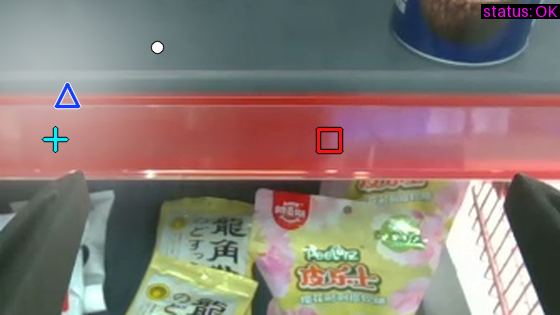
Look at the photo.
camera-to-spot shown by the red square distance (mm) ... 249
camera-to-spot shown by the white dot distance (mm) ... 263
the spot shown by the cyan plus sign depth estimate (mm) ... 241
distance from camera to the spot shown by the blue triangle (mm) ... 239
